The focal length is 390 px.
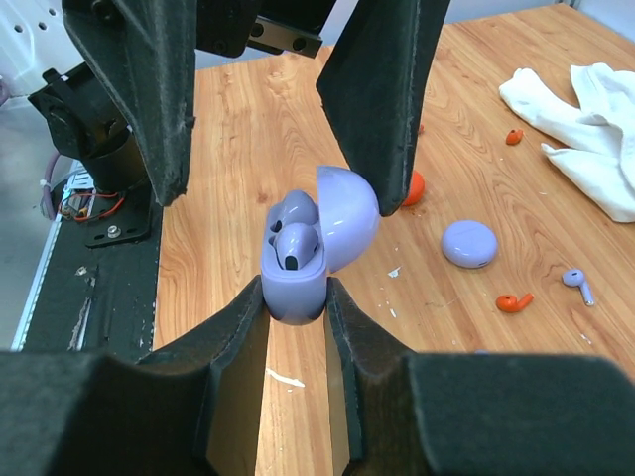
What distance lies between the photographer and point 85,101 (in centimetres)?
35.2

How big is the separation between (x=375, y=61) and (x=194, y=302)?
0.950ft

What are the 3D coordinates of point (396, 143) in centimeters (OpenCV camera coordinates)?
(2.6, -3.0, 12.4)

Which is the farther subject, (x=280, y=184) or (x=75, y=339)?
(x=280, y=184)

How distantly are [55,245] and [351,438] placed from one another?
0.459m

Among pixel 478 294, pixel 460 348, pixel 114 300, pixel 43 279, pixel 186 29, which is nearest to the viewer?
pixel 186 29

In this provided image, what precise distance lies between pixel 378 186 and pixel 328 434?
0.218 metres

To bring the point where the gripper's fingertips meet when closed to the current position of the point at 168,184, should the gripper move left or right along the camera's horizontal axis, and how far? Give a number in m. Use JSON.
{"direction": "left", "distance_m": 0.028}

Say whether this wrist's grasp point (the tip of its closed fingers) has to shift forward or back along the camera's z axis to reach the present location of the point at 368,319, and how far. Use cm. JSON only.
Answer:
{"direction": "back", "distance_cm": 4.7}

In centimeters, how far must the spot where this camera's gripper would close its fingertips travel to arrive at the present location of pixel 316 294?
3.6

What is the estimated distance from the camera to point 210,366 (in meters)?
0.067

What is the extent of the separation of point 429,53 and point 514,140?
39.2cm

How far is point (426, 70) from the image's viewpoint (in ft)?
0.405

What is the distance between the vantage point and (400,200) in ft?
0.412

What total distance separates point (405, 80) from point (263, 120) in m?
0.446

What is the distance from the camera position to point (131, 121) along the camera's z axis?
10.7cm

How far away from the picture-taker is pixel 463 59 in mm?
597

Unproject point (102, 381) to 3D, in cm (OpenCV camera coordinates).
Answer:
(-1.9, 1.3, 3.4)

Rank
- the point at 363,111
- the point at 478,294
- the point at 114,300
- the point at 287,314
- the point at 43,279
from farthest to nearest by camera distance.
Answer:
the point at 43,279
the point at 114,300
the point at 478,294
the point at 363,111
the point at 287,314

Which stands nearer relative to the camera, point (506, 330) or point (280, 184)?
point (506, 330)

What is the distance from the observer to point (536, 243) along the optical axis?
1.204 feet

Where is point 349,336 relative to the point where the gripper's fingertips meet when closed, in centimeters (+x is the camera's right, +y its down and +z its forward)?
(1.5, 0.4, -6.0)

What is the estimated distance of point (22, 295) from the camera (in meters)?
0.379

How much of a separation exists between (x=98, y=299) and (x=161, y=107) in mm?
341

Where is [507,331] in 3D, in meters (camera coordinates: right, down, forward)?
(0.158, 0.079, 0.314)

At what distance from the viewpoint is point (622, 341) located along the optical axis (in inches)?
11.82

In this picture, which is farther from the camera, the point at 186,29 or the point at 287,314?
the point at 287,314
